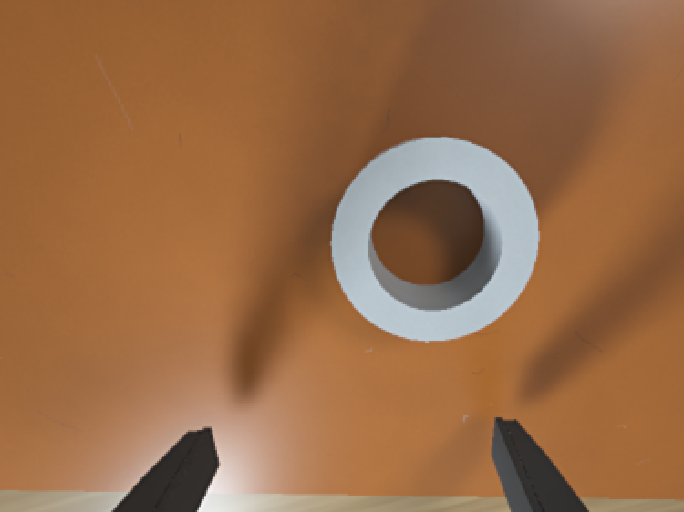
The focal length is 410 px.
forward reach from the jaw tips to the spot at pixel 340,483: 0.01 meters
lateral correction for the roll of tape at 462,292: 0.03 meters right
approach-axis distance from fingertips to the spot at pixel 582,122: 0.01 meters
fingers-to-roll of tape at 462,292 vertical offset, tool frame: 0.05 meters up
